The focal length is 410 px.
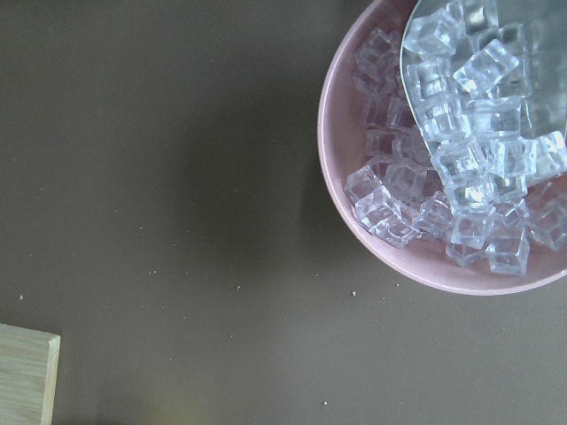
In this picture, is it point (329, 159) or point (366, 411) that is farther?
point (366, 411)

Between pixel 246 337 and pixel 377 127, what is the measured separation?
20.8 centimetres

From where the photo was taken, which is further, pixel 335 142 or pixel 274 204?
pixel 274 204

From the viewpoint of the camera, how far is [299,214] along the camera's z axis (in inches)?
13.66

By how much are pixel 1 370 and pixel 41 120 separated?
222mm

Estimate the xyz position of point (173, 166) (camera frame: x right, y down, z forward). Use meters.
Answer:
(-0.095, -0.039, 0.349)

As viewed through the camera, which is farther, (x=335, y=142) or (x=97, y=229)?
(x=97, y=229)

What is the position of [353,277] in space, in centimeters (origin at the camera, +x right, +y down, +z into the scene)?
(5.8, 5.7, 34.9)

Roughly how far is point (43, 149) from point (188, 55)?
14.9 centimetres

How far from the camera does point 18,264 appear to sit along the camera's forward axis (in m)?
0.363

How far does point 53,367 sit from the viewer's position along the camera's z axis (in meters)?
0.363

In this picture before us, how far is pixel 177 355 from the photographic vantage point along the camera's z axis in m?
0.362

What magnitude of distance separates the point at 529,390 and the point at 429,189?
212 millimetres

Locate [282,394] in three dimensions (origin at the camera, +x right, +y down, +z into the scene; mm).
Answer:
(-2, 162, 361)

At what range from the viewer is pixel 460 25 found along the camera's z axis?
0.244m

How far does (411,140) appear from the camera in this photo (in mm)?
287

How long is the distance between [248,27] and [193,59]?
0.052 metres

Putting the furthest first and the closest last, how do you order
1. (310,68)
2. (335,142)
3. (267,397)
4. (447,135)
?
(267,397) > (310,68) > (335,142) > (447,135)

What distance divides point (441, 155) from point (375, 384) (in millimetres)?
212

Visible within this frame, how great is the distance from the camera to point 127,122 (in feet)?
1.141

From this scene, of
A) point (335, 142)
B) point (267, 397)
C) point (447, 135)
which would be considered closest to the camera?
point (447, 135)

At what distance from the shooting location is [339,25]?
0.333 metres

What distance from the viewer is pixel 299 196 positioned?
0.346 metres
